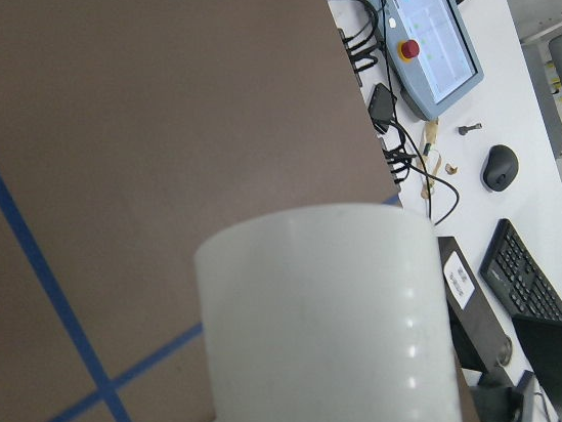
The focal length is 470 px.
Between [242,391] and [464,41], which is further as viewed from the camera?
[464,41]

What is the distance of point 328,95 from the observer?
54.5 centimetres

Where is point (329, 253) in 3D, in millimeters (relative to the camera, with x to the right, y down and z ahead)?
(11, 9, 104)

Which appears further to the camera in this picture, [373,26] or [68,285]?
[373,26]

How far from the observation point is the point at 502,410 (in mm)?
812

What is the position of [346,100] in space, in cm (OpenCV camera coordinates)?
(7.8, -13.2, 56.2)

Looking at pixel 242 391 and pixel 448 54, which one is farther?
pixel 448 54

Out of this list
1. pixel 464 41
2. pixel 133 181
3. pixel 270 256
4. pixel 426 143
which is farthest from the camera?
pixel 464 41

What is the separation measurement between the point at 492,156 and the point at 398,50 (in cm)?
33.2

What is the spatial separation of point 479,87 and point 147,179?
2.523ft

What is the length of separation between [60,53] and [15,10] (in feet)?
0.135

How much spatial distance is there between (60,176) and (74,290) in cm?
8.8

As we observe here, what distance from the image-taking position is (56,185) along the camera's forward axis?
14.51 inches

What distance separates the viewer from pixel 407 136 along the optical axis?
770 mm

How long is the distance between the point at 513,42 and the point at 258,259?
44.87 inches

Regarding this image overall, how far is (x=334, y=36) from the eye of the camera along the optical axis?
0.558 meters

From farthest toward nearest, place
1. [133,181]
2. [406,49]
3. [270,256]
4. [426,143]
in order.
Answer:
1. [426,143]
2. [406,49]
3. [133,181]
4. [270,256]

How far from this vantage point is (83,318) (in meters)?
0.372

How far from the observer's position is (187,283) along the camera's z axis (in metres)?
0.424

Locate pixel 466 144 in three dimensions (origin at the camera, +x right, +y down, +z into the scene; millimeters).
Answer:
(355, -127, 892)

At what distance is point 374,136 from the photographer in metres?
0.585

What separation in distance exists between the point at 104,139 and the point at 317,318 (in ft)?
1.110

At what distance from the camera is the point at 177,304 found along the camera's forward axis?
0.417 metres
